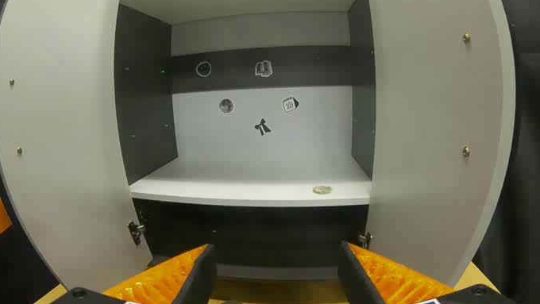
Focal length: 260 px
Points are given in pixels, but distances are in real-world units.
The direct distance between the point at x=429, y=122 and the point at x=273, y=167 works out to 413 mm.
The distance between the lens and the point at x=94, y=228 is 325 mm.
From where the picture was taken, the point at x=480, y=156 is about 133 mm away.
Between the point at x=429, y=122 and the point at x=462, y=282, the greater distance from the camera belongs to the point at x=462, y=282.
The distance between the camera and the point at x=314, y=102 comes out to 646 mm.
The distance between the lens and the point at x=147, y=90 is 531 mm.
